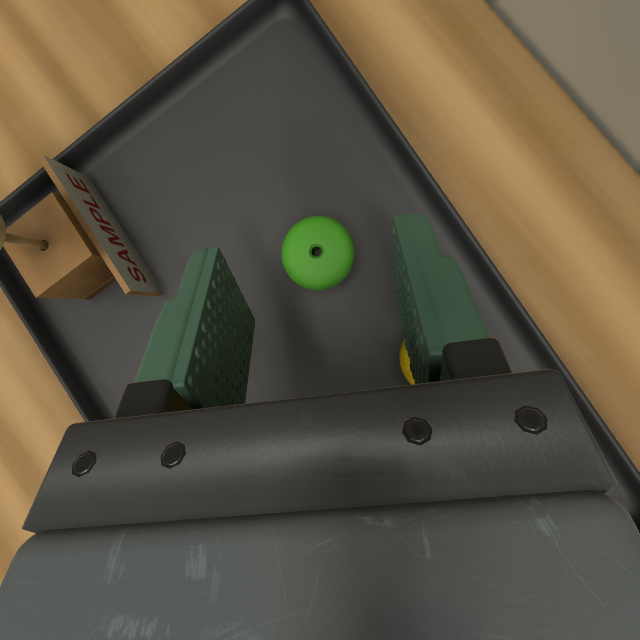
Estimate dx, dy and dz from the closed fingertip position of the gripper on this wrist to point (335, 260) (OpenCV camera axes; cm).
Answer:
(0.9, -1.3, 5.2)

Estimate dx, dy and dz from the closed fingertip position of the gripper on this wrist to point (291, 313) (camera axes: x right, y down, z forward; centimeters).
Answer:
(-1.4, 1.2, 6.9)

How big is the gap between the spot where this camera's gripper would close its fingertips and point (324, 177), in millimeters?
88

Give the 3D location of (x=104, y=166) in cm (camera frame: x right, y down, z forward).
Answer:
(-12.2, -8.7, 20.9)

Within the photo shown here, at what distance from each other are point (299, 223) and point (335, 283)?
35mm

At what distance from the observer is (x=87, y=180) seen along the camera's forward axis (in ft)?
0.68

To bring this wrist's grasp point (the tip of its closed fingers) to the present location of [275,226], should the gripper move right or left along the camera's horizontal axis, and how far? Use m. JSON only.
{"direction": "left", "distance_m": 0.022}

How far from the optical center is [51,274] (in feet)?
0.57

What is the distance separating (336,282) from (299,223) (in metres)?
0.04

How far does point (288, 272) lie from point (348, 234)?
0.117 ft

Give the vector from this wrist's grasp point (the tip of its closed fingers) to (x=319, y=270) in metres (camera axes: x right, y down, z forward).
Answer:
(0.001, -0.009, 0.053)

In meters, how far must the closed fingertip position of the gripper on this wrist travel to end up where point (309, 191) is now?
0.08

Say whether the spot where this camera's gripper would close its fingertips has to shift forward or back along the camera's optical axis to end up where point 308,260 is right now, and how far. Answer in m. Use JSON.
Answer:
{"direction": "forward", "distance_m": 0.054}

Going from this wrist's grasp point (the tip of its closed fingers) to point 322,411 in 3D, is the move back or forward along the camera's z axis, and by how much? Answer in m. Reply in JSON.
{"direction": "back", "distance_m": 0.064}

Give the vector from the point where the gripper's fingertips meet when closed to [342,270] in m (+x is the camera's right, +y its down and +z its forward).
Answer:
(0.013, -0.009, 0.053)

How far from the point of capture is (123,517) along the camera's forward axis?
6.1 centimetres

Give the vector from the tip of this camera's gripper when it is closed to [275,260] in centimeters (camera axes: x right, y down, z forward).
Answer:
(-2.2, -1.6, 6.9)

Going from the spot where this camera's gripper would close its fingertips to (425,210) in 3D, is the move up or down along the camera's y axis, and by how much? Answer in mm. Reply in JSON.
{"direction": "up", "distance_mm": 40}

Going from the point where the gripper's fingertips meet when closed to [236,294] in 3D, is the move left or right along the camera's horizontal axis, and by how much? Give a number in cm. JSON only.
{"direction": "left", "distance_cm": 2.7}

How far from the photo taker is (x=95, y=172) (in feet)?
0.69
